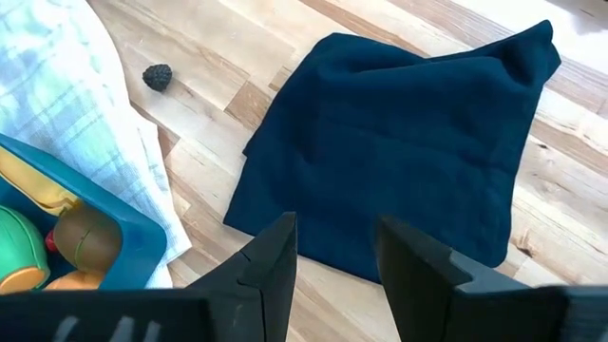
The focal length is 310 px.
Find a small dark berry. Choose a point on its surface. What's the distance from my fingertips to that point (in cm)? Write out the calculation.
Where the fingertips would meet: pixel (339, 224), depth ≈ 10.9 cm
Small dark berry: pixel (157, 75), depth ≈ 29.3 cm
Forward = object depth − fingertip depth = 29.3 − 10.9 = 18.4 cm
Right of the fingertips ≈ -15.7 cm
Down from the fingertips ≈ -11.1 cm
Straight-line distance = √(forward² + right² + down²) = √(18.4² + (-15.7)² + (-11.1)²) = 26.6 cm
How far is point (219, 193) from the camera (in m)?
0.282
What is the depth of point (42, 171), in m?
0.213
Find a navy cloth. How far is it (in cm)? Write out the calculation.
Location: (391, 133)
Edge pixels: (275, 98), (517, 167)
Apparent size = √((517 − 275)² + (167 − 98)²) = 252 px
Physical size ≈ 21.5 cm
Depth = focal length × physical size ÷ apparent size = 310 × 21.5 ÷ 252 = 26.4 cm
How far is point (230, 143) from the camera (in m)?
0.290
